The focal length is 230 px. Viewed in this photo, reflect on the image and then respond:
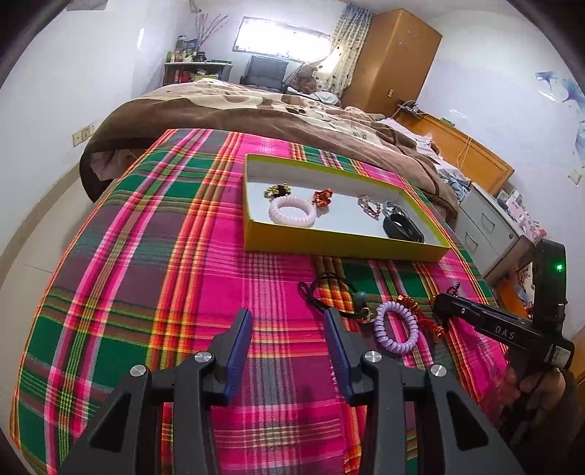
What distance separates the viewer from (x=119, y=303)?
127mm

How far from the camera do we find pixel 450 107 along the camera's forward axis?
51.41 inches

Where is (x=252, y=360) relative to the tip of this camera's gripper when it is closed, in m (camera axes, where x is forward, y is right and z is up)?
(0.005, -0.025, -0.035)

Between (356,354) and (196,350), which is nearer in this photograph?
(356,354)

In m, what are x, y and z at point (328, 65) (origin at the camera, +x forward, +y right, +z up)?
(2.041, 0.490, 2.385)

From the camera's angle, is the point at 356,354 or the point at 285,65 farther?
the point at 285,65

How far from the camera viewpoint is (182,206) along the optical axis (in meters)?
0.217

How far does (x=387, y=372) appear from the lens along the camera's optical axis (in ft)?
0.221

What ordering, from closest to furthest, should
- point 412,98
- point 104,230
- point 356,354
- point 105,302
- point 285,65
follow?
1. point 356,354
2. point 105,302
3. point 104,230
4. point 412,98
5. point 285,65

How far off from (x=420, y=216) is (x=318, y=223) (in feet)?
0.649

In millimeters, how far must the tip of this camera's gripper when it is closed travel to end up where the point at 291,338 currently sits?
35

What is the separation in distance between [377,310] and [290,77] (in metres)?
2.933

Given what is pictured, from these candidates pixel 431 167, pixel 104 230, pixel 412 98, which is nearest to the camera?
pixel 104 230

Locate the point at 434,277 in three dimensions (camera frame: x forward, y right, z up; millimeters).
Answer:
(257, 195, -30)

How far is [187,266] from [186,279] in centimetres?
1.3

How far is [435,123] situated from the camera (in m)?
1.456

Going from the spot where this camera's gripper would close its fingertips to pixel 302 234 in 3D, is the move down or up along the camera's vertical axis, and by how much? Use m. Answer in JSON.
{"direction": "up", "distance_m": 0.053}

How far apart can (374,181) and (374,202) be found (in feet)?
0.121

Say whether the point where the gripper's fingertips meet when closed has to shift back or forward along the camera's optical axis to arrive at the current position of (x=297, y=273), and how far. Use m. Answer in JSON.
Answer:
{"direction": "forward", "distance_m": 0.069}

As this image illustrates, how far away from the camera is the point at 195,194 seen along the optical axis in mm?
238

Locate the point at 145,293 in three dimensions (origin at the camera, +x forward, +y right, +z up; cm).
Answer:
(14.2, -10.8, -2.8)

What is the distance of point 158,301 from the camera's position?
142 millimetres

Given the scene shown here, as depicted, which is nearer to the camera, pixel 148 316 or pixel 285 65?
pixel 148 316

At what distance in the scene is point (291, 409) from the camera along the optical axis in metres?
0.118

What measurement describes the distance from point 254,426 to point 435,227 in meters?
0.344

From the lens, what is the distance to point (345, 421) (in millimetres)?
117

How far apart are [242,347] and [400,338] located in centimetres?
15.2
